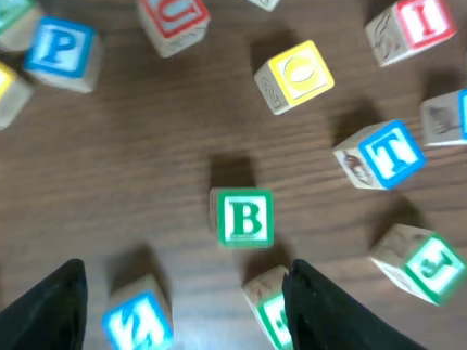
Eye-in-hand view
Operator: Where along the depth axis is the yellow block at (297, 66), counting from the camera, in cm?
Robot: The depth is 19.7cm.
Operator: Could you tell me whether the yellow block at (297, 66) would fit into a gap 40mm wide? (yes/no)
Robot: yes
